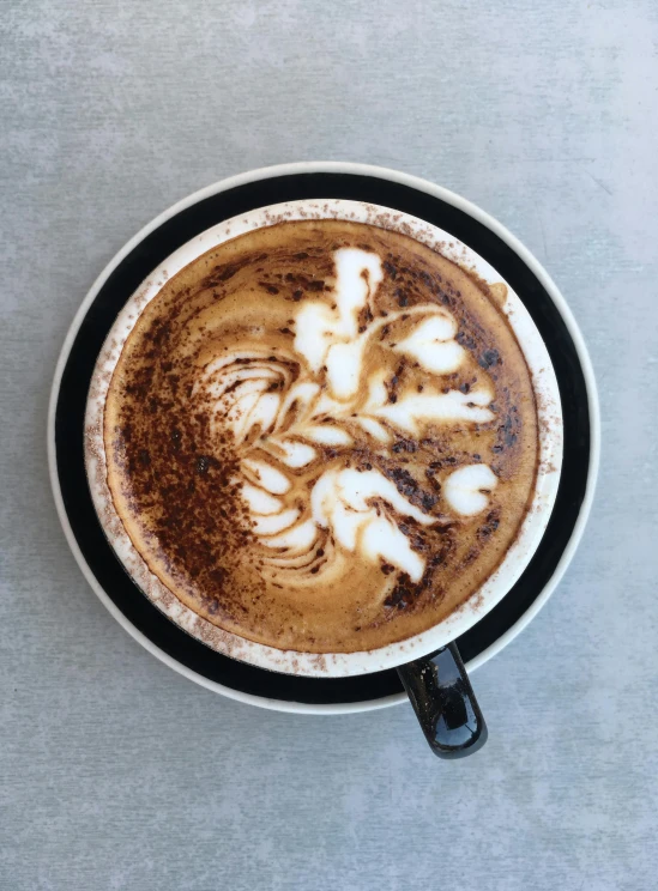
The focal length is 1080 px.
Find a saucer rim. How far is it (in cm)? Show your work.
Location: (416, 186)
Edges: (171, 665), (474, 205)
Span in the image = sqrt((474 - 171)**2 + (665 - 205)**2) = 551 px
True span ~ 14.2 cm
Distance = focal length * true span / span in the image = 1080 * 14.2 / 551 = 27.8 cm
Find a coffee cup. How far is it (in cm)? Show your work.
Location: (435, 640)
Edges: (263, 208), (454, 755)
Span in the image = sqrt((454 - 263)**2 + (755 - 208)**2) = 579 px
True span ~ 14.0 cm
Distance = focal length * true span / span in the image = 1080 * 14.0 / 579 = 26.1 cm
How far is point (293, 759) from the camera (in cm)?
30.9
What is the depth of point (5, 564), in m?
0.304
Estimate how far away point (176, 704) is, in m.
0.306
